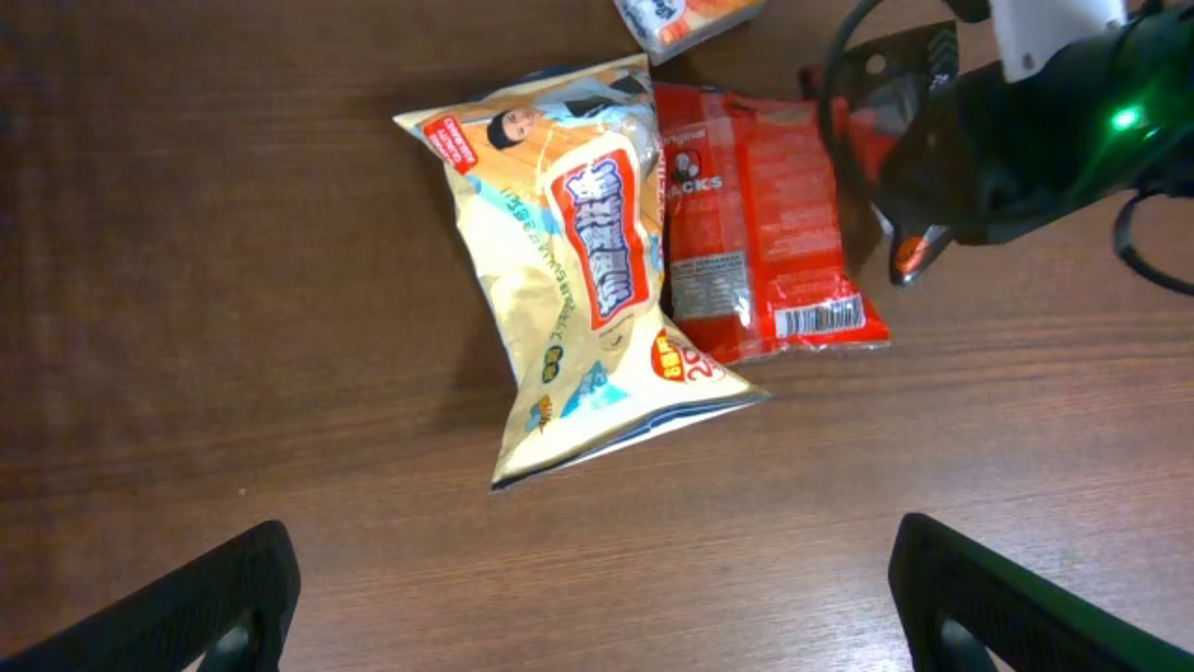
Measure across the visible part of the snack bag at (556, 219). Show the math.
Physical size: about 18.2 cm
Edge pixels: (512, 86), (630, 442)
Apparent size = sqrt((630 - 512)^2 + (442 - 86)^2) = 375 px
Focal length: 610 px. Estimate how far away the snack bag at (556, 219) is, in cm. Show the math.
Distance from the camera = focal length * physical size / apparent size = 610 * 18.2 / 375 = 29.6 cm
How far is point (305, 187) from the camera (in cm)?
32.3
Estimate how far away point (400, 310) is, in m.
0.322
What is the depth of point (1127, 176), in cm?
20.9
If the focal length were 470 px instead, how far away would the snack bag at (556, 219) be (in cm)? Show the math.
Distance from the camera = focal length * physical size / apparent size = 470 * 18.2 / 375 = 22.8 cm
